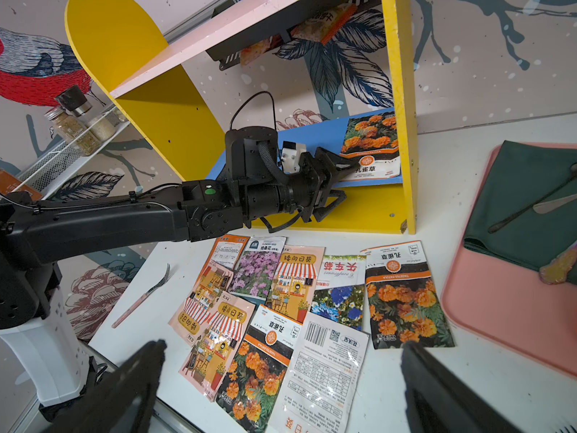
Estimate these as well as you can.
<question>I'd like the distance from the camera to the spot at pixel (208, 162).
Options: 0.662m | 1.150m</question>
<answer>0.662m</answer>
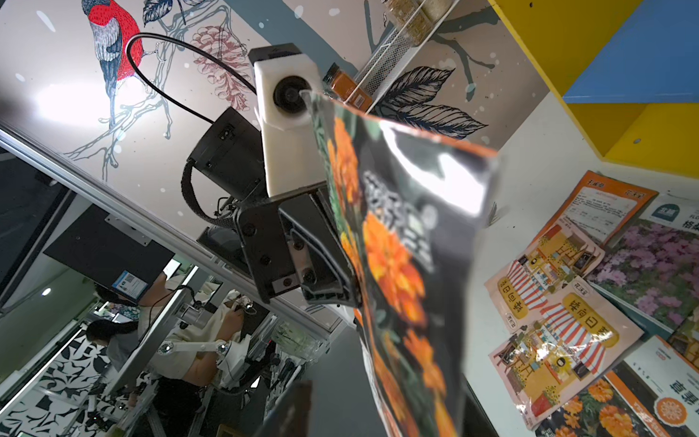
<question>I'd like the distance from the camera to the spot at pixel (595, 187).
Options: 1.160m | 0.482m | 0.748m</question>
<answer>0.482m</answer>
